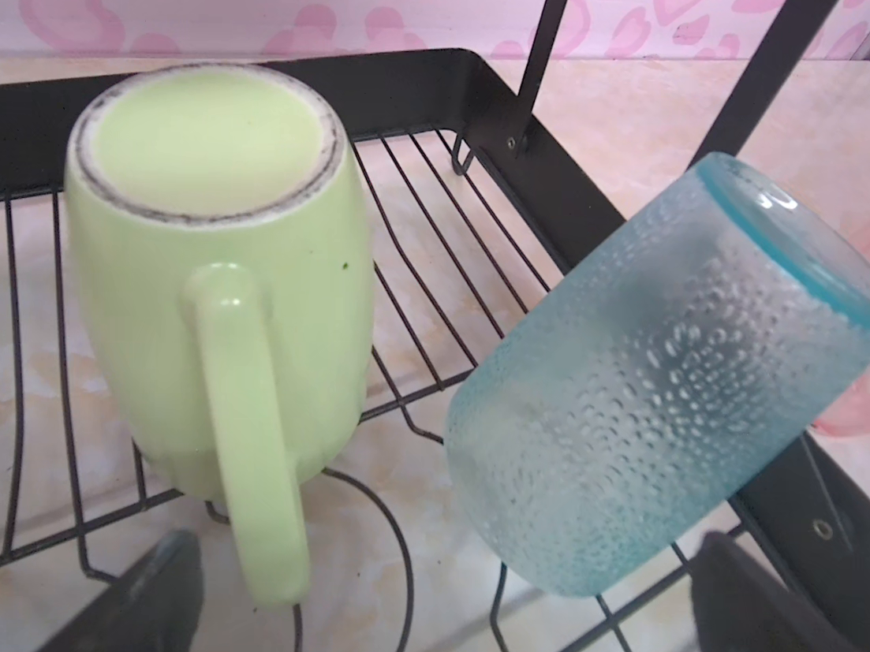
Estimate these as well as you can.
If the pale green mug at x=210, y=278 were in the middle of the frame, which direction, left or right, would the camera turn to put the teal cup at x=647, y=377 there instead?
right
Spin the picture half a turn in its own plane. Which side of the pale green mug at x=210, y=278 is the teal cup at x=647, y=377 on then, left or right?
left
